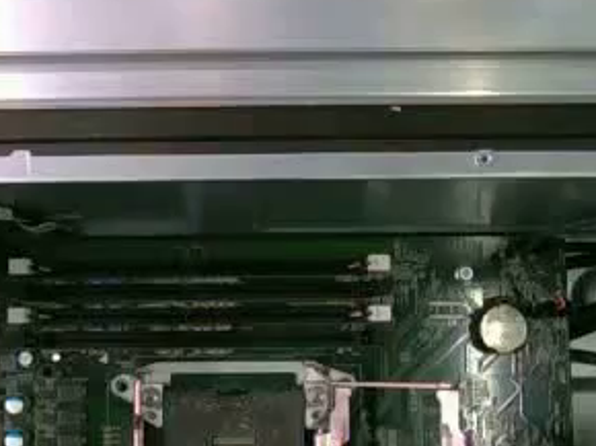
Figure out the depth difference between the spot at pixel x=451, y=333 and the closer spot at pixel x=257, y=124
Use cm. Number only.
15.0
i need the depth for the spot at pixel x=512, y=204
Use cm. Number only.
30.5
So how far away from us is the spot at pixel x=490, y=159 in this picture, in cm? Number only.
21.2
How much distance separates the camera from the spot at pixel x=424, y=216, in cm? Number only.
32.7
